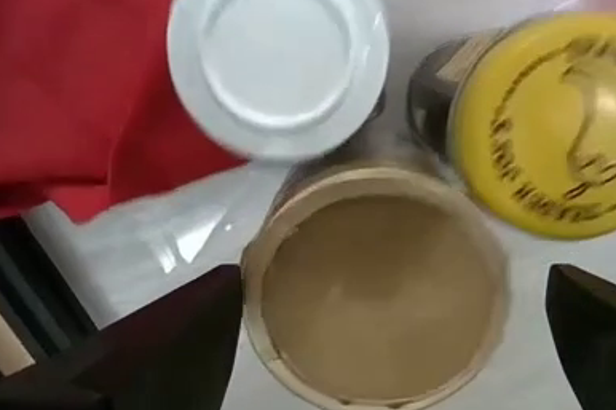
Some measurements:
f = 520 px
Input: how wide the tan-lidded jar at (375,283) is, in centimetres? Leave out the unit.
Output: 5.6
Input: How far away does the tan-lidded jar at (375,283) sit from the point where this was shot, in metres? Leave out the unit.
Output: 0.112
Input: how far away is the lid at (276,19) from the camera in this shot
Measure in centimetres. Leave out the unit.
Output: 10.3
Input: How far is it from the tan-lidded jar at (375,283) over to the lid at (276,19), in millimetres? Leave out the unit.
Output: 58
